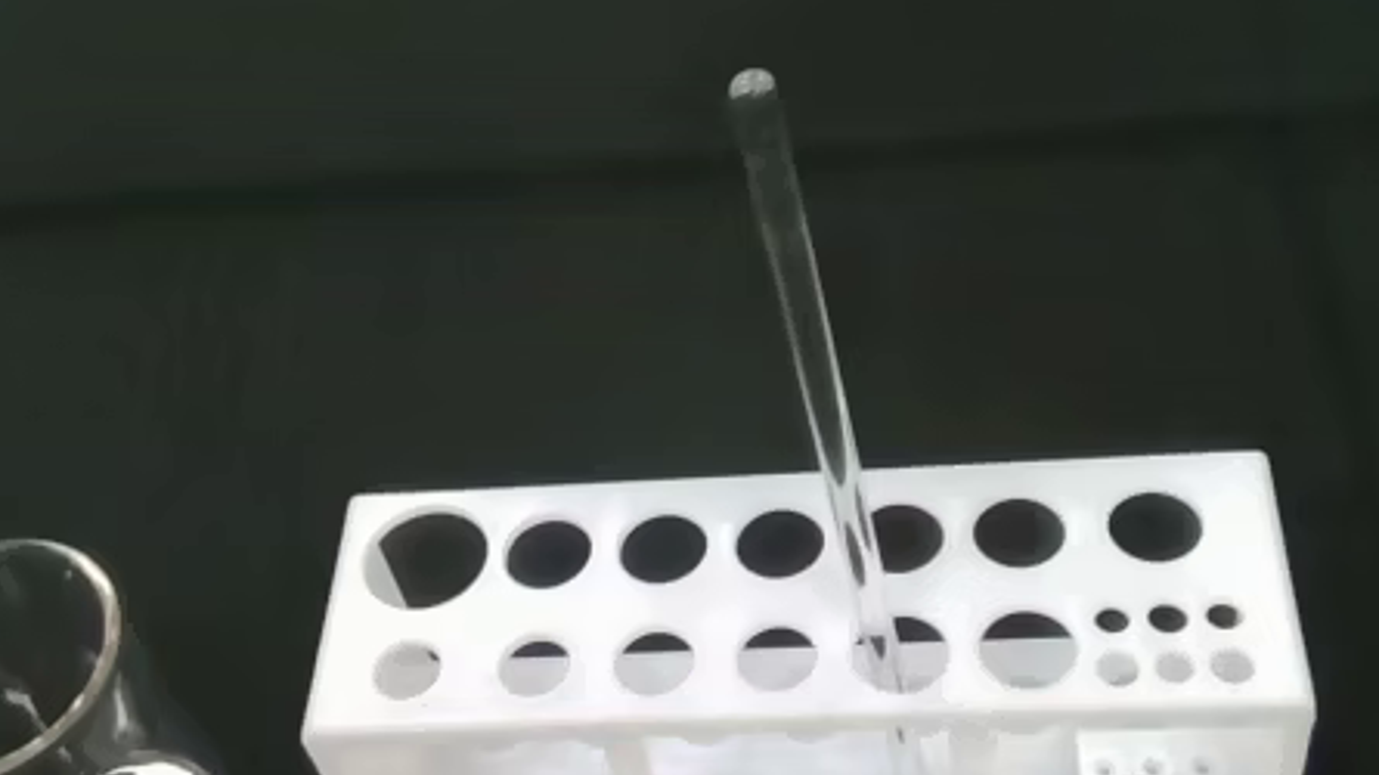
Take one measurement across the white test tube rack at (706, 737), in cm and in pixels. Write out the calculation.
Real span ≈ 22.6 cm
Edge pixels: (305, 743), (1309, 729)
Span in pixels = √((1309 − 305)² + (743 − 729)²) = 1004 px
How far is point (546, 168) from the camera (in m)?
0.683
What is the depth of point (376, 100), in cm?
71.9
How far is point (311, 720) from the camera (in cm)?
43.8
